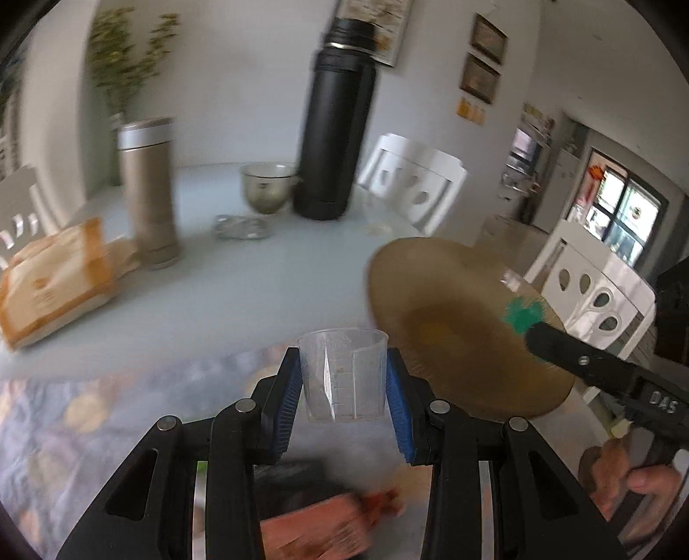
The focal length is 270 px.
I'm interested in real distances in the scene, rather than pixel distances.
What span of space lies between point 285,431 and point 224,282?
0.28 m

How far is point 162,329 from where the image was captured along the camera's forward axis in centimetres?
23.6

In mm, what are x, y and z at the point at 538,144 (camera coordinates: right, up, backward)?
(3229, 2274, -3167)

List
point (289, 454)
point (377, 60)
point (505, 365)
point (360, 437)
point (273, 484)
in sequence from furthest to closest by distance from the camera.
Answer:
point (377, 60) → point (505, 365) → point (360, 437) → point (289, 454) → point (273, 484)

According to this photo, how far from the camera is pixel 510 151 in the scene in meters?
1.25

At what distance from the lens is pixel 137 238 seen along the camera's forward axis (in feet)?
0.91

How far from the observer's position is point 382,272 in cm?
29.5

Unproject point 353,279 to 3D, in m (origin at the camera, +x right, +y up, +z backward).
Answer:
(0.012, 0.001, -0.377)

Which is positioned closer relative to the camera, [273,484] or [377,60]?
[273,484]

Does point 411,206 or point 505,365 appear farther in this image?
point 411,206

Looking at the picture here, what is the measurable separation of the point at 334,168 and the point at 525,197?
4766 millimetres

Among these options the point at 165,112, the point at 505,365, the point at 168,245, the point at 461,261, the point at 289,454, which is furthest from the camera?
the point at 165,112

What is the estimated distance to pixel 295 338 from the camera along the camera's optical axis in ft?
0.89

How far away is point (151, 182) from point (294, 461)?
32.7 cm

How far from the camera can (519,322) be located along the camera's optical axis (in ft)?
0.41

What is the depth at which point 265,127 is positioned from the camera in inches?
29.07

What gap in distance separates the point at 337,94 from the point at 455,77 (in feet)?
2.99

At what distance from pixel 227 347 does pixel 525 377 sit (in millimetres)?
330

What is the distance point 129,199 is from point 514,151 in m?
4.65

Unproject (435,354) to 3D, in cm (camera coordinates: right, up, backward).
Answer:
(10.5, -8.5, -28.8)

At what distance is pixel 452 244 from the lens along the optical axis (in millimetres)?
364

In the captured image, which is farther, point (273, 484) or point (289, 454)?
point (289, 454)

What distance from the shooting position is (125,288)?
26.4cm
